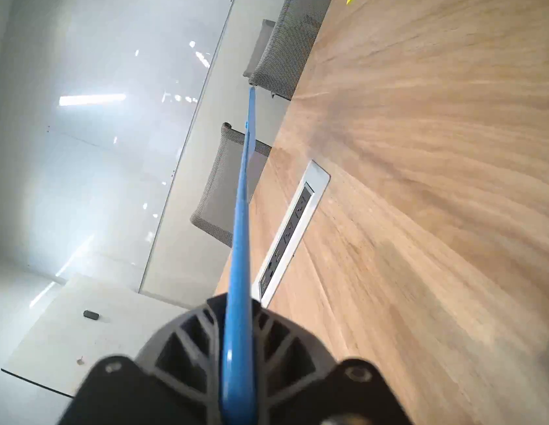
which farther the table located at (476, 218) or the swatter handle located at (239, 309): table
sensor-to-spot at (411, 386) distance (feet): 0.5
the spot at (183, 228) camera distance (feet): 9.5
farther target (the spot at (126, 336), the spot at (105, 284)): spot at (105, 284)
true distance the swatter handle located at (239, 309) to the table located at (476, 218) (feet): 0.4
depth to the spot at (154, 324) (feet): 8.6
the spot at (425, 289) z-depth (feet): 0.6
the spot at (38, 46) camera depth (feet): 7.3
